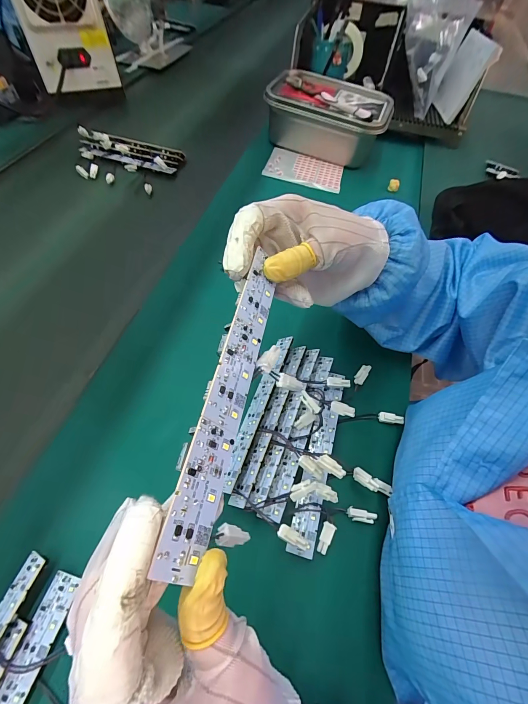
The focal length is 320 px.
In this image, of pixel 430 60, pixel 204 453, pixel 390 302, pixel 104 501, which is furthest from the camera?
pixel 430 60

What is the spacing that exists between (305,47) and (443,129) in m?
0.356

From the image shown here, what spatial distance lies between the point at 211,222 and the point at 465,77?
26.97 inches

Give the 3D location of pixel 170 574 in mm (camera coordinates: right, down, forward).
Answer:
(-36, 85, 120)

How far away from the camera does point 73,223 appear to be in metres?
0.518

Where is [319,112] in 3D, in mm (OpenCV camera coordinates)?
(103, -442, 584)

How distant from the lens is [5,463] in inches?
12.02

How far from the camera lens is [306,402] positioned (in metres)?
0.318

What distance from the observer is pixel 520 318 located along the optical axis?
28.7 cm

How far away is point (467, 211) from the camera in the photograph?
0.494 m

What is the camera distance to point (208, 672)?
12.2 cm

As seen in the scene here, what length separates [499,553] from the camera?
14.5 cm

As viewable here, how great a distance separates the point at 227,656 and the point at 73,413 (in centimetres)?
29.0

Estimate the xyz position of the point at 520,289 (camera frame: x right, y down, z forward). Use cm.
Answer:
(22.5, -5.5, 27.8)

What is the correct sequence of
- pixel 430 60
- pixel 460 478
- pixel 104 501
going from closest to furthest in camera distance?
pixel 460 478 → pixel 104 501 → pixel 430 60

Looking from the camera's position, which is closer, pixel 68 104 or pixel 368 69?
pixel 68 104

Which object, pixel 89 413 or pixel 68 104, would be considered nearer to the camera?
pixel 89 413

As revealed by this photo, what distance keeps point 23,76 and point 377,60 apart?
2.728 ft

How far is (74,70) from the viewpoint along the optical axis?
631 millimetres

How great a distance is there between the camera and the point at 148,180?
0.571m

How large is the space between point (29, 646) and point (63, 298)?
382 mm

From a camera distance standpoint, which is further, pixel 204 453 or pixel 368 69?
pixel 368 69

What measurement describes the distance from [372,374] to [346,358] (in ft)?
0.112
